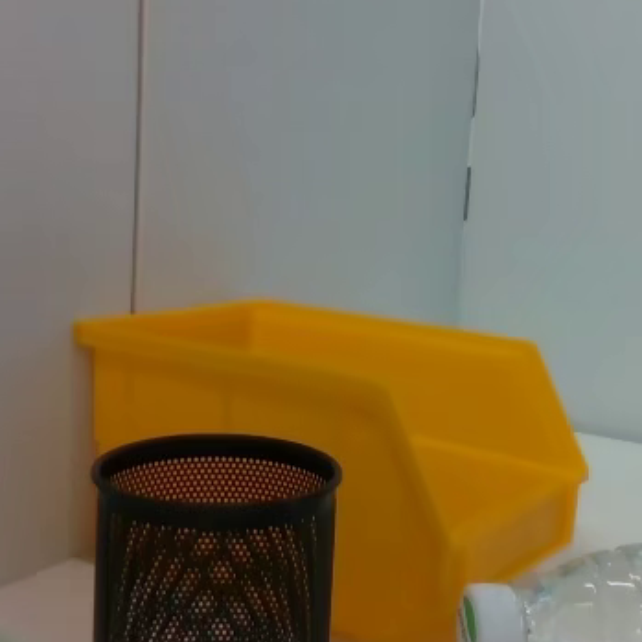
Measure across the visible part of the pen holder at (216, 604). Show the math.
True size ~ 7.6 cm
Opposite edges: (93, 590), (329, 592)
Size in the image = sqrt((329 - 93)**2 + (592 - 590)**2) = 236 px
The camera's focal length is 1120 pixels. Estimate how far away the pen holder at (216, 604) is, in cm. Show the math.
Distance from the camera = focal length * true size / size in the image = 1120 * 7.6 / 236 = 36.1 cm
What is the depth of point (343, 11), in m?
0.715
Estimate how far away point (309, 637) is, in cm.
36.7
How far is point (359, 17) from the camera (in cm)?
73.4
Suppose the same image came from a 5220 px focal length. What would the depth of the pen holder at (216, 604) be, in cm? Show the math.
Distance from the camera = focal length * true size / size in the image = 5220 * 7.6 / 236 = 168.1 cm
